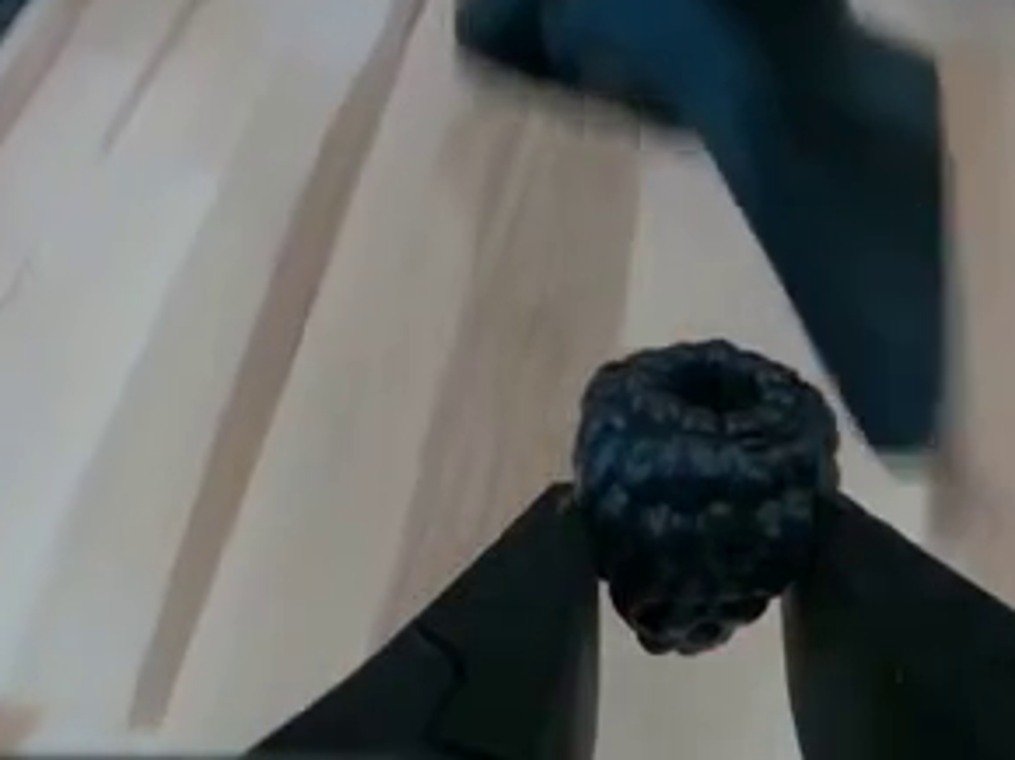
Q1. the blackberry how wide
A rough figure will do. Tell me briefly.
A1. Around 2 cm, I'd say.

Q2. Give me the depth of the blackberry. A rough figure will do. Tell me briefly.
A2. Approximately 9 cm.

